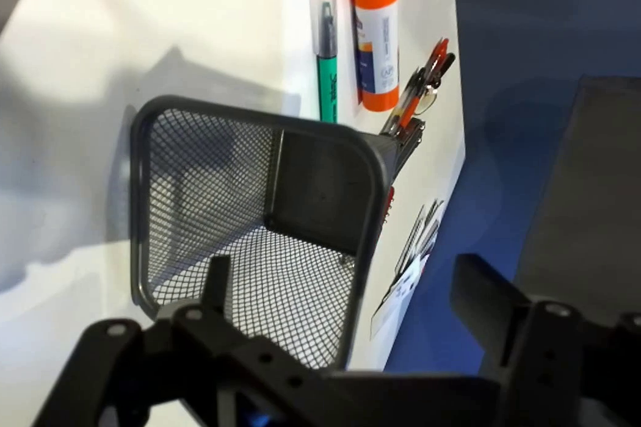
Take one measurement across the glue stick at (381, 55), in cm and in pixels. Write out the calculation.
Real size ≈ 2.6 cm
Opposite edges: (358, 56), (397, 55)
Size in the image = √((397 - 358)² + (56 - 55)²) = 39 px
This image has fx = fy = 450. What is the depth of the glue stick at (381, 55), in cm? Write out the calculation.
Distance = focal length · real size / size in the image = 450 · 2.6 / 39 = 30.0 cm
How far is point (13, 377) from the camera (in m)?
0.163
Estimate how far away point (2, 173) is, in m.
0.138
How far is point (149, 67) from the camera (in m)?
0.172
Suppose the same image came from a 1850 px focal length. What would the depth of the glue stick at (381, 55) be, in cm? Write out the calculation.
Distance = focal length · real size / size in the image = 1850 · 2.6 / 39 = 123.3 cm
